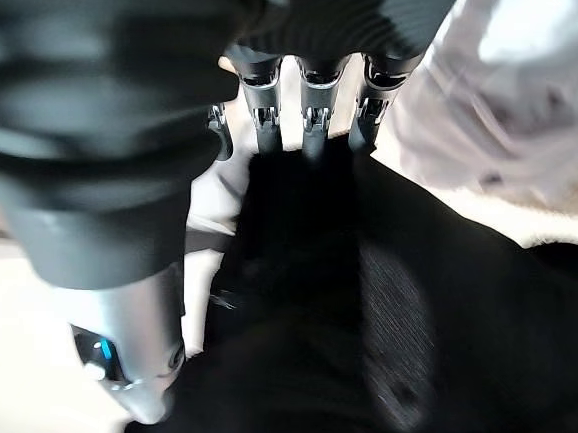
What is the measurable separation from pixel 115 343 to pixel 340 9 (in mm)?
92

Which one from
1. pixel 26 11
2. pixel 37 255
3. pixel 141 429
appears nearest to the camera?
pixel 26 11

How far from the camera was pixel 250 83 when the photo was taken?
0.432 ft

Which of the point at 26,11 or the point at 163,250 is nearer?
the point at 26,11

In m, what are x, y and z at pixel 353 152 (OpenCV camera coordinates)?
(0.030, -0.030, 0.152)

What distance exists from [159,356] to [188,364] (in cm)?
5.3

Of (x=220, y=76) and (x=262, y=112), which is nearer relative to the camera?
(x=220, y=76)

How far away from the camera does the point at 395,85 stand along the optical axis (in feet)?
0.40

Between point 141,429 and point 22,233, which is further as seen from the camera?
point 141,429

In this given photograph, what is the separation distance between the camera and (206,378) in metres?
0.12

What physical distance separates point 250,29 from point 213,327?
115 mm

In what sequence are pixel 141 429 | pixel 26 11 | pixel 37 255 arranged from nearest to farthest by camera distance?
1. pixel 26 11
2. pixel 37 255
3. pixel 141 429

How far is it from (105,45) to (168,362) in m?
0.08

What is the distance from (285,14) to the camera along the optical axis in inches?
2.58

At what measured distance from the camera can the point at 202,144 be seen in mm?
63

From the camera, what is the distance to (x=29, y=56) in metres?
0.04

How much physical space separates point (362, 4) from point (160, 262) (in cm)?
6.9

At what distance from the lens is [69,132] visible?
48 mm

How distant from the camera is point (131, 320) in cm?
7.3

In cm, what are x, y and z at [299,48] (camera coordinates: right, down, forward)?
(0.2, -4.0, 8.0)

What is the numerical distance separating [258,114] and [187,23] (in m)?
0.10

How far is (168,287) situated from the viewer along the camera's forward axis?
0.245ft

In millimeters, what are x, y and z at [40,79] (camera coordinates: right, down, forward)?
(-34, -19, 43)
